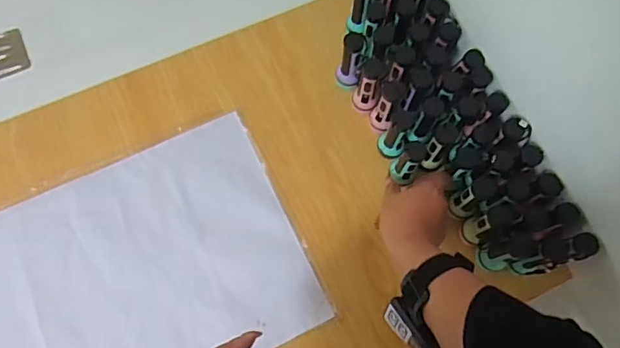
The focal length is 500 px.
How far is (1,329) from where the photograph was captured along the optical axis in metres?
0.612

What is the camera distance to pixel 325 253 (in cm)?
63.1

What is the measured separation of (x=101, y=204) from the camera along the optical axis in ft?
2.140

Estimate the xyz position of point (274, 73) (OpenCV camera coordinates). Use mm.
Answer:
(-49, -142, 707)

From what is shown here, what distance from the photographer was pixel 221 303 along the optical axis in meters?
0.618

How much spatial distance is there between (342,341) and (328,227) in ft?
0.454

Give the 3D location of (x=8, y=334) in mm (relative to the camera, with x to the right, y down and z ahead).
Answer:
(-352, 188, 609)

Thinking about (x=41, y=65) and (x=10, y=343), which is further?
(x=41, y=65)

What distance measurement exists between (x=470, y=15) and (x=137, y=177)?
47.5 centimetres

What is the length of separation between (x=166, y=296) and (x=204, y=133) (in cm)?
21.3

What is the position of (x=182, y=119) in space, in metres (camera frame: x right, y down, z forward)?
(-0.173, -0.074, 0.686)

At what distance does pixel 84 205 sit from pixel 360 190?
1.155ft

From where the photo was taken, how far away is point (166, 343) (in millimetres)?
605

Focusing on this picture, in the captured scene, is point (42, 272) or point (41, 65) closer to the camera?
point (42, 272)

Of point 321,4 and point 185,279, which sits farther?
point 321,4

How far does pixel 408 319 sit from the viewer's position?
0.504 m

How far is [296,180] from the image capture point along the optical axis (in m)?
0.658

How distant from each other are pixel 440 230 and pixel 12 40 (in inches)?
26.03

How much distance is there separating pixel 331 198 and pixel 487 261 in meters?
0.207

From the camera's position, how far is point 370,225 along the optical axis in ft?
2.087

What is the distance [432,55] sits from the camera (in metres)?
0.609
